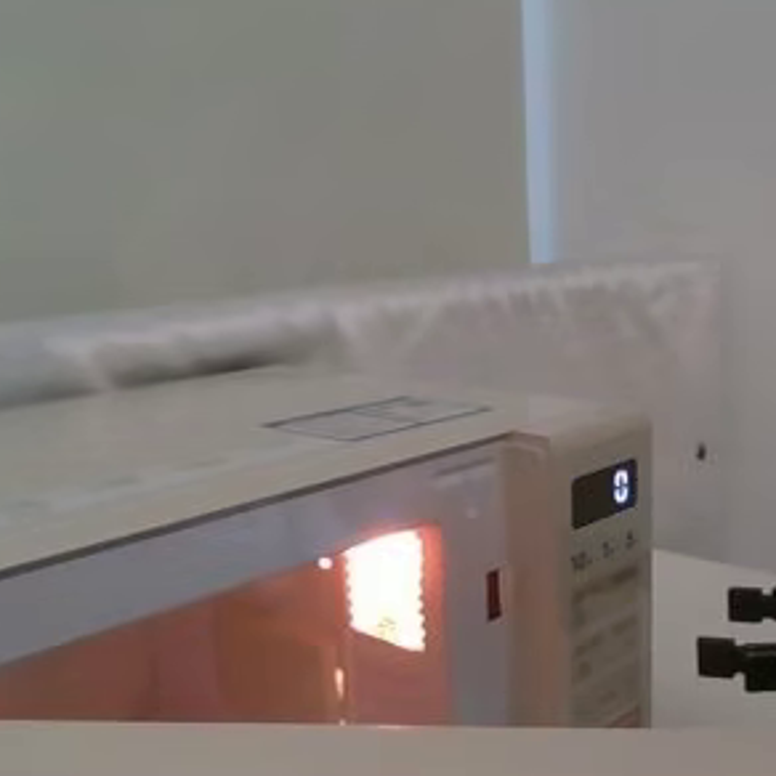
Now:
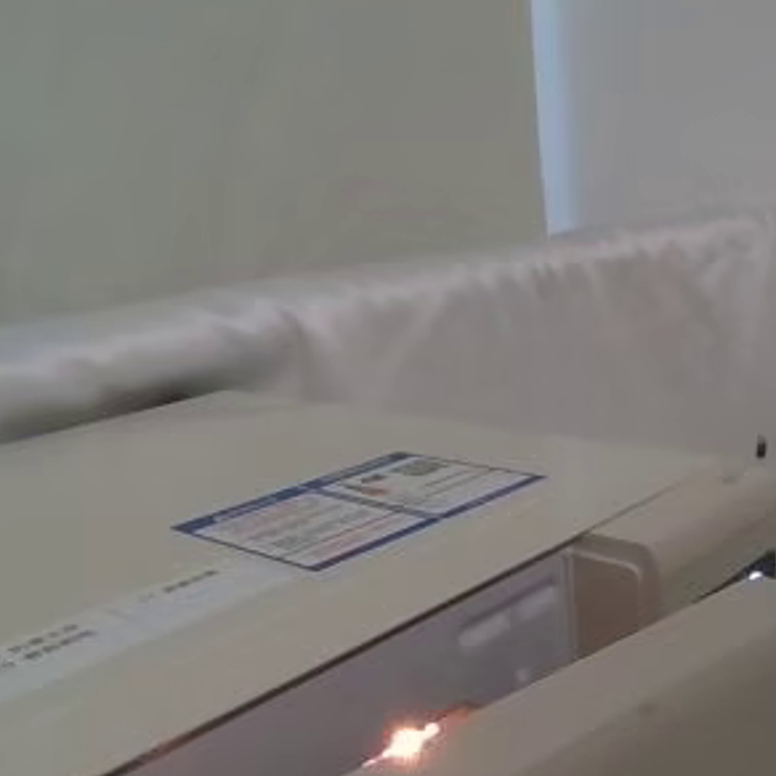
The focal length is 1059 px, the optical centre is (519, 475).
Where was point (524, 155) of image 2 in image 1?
[515, 203]
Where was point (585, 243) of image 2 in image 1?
[555, 274]
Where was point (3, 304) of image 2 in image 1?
[115, 298]
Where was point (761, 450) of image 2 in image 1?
[701, 453]
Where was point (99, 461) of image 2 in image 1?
[201, 397]
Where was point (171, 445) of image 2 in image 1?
[248, 391]
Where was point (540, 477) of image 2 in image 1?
[491, 408]
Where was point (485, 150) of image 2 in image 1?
[482, 197]
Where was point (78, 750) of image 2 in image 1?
[239, 492]
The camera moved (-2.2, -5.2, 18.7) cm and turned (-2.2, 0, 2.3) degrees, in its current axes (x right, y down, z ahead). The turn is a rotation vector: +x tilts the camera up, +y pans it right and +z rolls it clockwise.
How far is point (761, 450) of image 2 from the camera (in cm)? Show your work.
In image 1: (701, 453)
Lens distortion: small
With the camera's turn undone = (701, 453) rotated by (2.2, 0, -2.3) degrees = (699, 405)
Disparity in x = 699 − 761 = -62 px
Pixels from centre = 699 − 519 = 180 px
Depth = (focal length × move right − pixels from centre × move ahead) / disparity = (1059 × (-2.2) − 180 × 18.7) / (-62) = (-2329.8 − 3366) / (-62) = -5695.8 / (-62) = 91.9 cm
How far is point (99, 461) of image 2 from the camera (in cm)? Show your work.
In image 1: (201, 397)
Lens distortion: small
With the camera's turn undone = (201, 397) rotated by (2.2, 0, -2.3) degrees = (196, 369)
Disparity in x = 196 − 99 = 97 px
Pixels from centre = 196 − 519 = -323 px
Depth = (focal length × move right − pixels from centre × move ahead) / disparity = (1059 × (-2.2) − (-323) × 18.7) / 97 = (-2329.8 − (-6040.1)) / 97 = 3710.3 / 97 = 38.3 cm
